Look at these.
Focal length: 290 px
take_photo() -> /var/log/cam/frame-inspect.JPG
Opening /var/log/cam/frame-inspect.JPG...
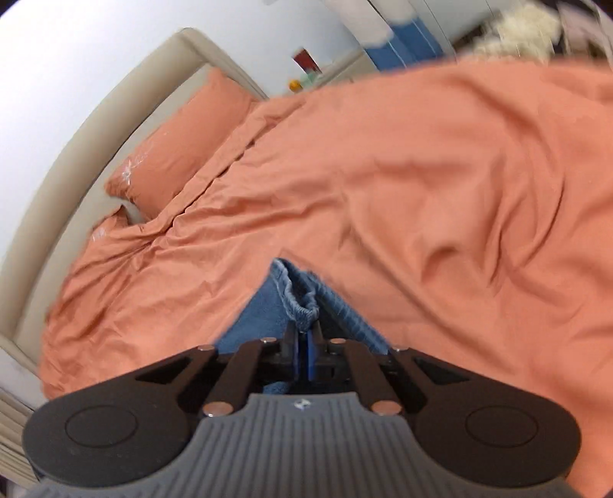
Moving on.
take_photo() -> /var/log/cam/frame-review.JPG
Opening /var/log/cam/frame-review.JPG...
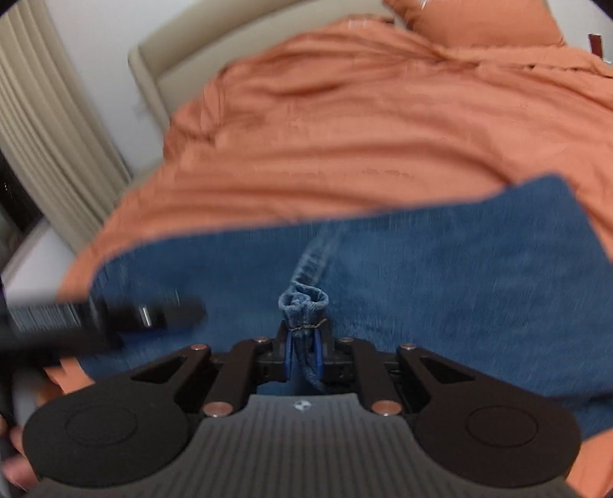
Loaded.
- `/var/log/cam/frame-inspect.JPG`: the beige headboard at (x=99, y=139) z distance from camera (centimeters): 92.2
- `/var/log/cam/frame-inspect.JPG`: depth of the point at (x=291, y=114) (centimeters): 74.4
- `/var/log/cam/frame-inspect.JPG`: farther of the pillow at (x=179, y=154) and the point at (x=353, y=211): pillow at (x=179, y=154)
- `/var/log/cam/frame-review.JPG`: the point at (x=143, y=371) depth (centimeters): 6.8
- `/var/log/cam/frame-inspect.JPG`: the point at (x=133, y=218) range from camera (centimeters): 102.5
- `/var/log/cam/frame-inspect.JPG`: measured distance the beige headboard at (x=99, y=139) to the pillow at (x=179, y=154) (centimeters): 47.8
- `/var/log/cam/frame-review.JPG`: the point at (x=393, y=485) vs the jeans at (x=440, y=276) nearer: point at (x=393, y=485)
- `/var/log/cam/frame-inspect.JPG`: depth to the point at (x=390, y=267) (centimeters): 21.2
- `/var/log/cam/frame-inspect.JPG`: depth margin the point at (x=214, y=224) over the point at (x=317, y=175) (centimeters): 15.0
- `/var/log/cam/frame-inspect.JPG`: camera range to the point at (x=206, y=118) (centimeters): 90.8
